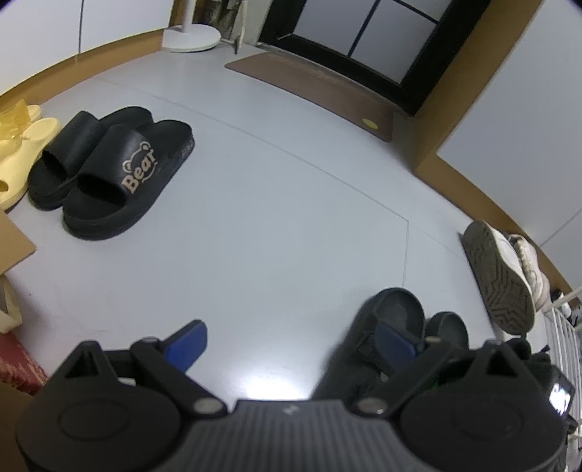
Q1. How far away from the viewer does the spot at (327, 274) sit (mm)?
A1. 402 mm

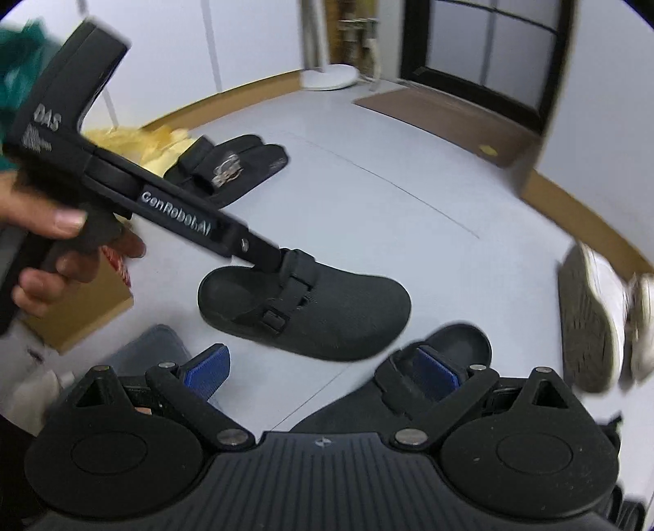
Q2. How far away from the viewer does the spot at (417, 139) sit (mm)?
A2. 762 mm

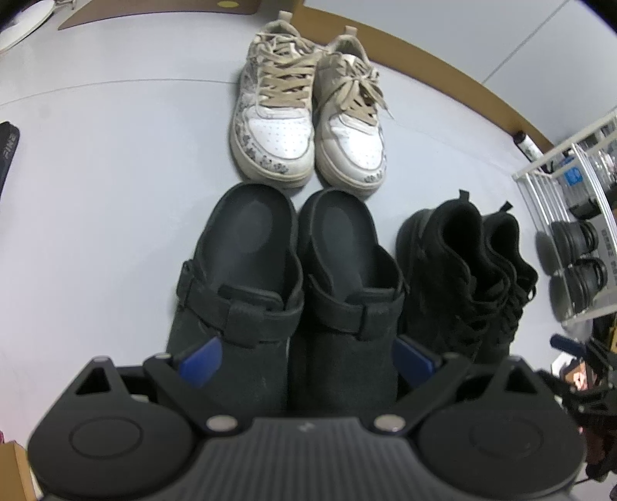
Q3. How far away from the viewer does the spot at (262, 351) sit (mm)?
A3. 208 mm

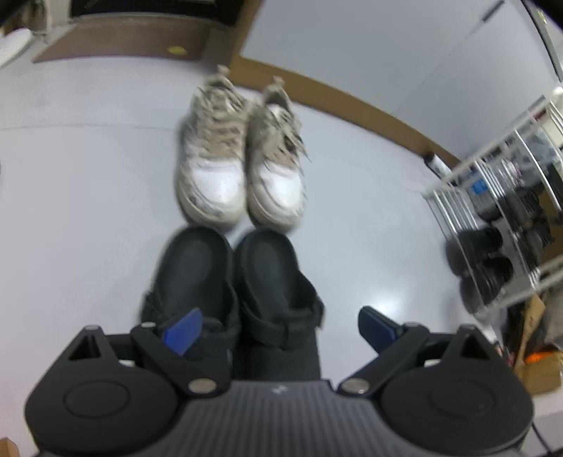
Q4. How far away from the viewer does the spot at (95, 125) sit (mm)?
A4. 370 mm

